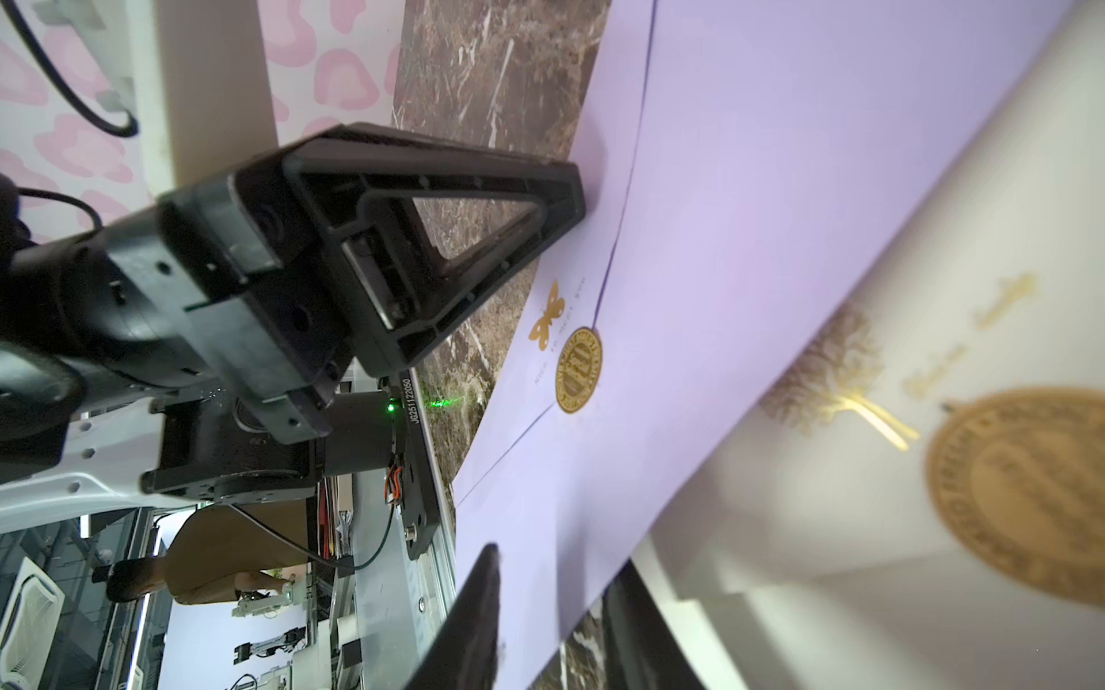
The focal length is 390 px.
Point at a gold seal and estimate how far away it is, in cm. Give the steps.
Pixel: (580, 355)
Endpoints: (567, 411), (589, 329)
Span in pixels = sqrt((589 - 567)^2 + (411 - 329)^2) = 85 px
Real span: about 3.0 cm
Distance from the camera = focal length * real span / span in pixels = 390 * 3.0 / 85 = 13.8 cm
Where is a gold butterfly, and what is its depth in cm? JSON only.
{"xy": [554, 307], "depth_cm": 14.8}
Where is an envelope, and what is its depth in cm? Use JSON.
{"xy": [815, 108], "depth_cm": 6.4}
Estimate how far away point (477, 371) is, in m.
0.219
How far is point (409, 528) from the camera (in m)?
0.293
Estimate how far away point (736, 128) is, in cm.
7.5
